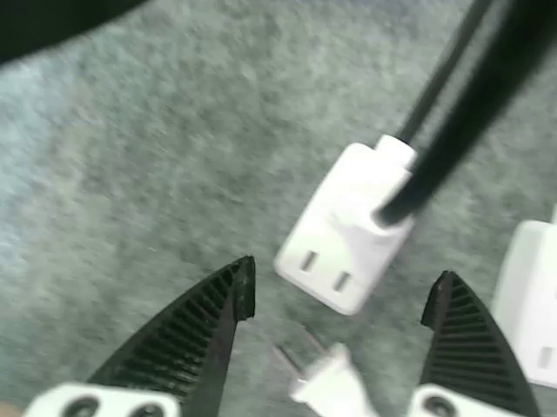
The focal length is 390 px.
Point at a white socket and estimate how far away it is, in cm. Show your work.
Location: (341, 242)
Endpoints: (310, 294), (405, 144)
Size in the image = √((405 − 310)² + (294 − 144)²) = 178 px
Physical size ≈ 6.4 cm
Depth = focal length × physical size ÷ size in the image = 390 × 6.4 ÷ 178 = 14.0 cm
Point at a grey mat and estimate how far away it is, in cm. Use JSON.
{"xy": [131, 156], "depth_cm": 15.2}
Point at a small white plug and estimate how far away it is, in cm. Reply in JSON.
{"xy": [330, 380], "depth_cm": 14.4}
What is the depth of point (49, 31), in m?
0.150
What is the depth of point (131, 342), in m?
0.089
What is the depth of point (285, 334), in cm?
15.4
